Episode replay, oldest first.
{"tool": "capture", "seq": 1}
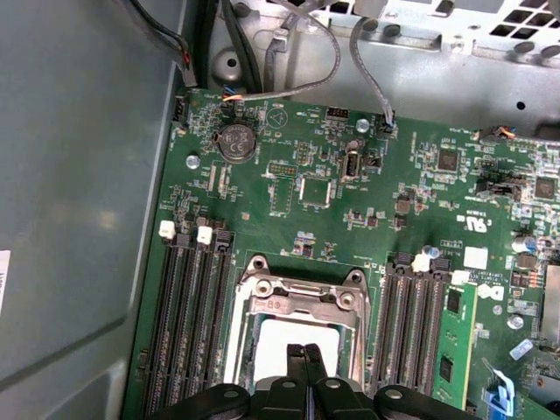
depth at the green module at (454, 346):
17.3 centimeters
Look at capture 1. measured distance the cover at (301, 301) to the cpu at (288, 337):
2.0 centimeters
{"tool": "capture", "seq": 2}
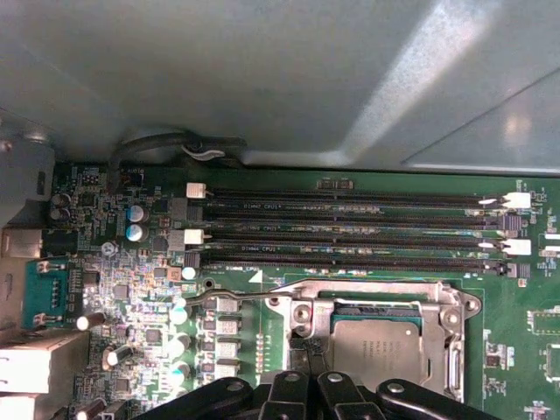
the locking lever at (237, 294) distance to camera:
16.4 centimeters
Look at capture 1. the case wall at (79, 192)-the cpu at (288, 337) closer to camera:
the case wall
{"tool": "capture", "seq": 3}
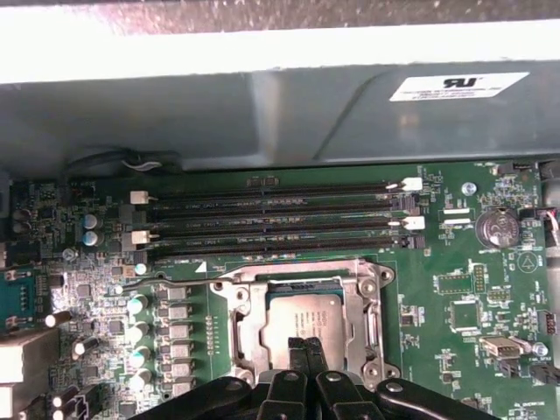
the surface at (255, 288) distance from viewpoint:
18.5 centimeters
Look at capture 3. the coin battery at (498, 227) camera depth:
19.3 centimeters
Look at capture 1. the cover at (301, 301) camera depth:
18.9 centimeters
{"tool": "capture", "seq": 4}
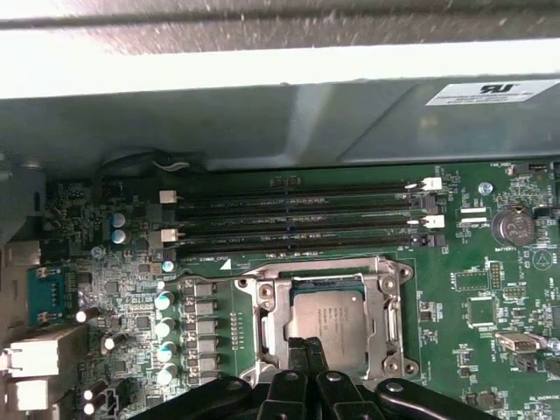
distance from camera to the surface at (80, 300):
19.6 centimeters
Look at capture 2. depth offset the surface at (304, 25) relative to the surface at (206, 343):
-10.2 centimeters
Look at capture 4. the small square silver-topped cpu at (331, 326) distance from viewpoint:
19.1 centimeters
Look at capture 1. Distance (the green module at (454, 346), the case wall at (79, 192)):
18.4 centimeters
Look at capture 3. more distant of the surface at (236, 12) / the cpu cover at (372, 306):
the cpu cover at (372, 306)
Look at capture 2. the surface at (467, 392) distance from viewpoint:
16.3 centimeters
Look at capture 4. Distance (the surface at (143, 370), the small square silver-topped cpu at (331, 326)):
11.0 centimeters
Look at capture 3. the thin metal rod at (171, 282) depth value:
18.9 centimeters
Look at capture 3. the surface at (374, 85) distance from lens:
8.6 centimeters
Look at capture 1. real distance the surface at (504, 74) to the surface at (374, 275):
15.4 centimeters
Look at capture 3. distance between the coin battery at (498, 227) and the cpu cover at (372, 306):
8.4 centimeters
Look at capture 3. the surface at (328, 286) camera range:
19.1 centimeters
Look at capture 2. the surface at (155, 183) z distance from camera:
17.1 centimeters
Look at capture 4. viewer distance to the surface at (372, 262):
19.9 centimeters
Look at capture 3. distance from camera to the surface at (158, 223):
18.9 centimeters
